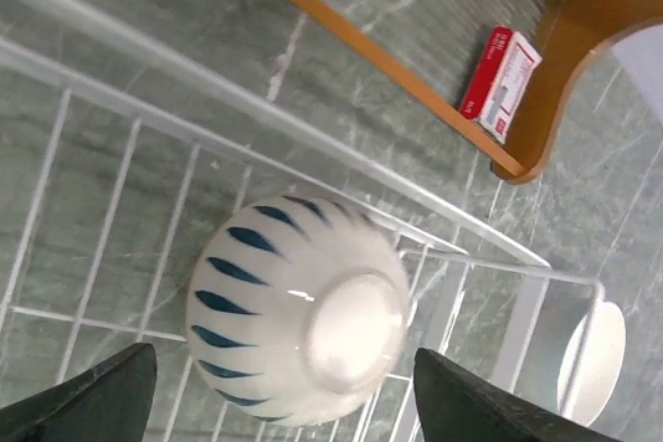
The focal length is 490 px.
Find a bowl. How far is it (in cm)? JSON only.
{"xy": [296, 317], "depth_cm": 19.1}
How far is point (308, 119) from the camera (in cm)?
28.9
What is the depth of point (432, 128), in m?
0.347
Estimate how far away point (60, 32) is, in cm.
21.0
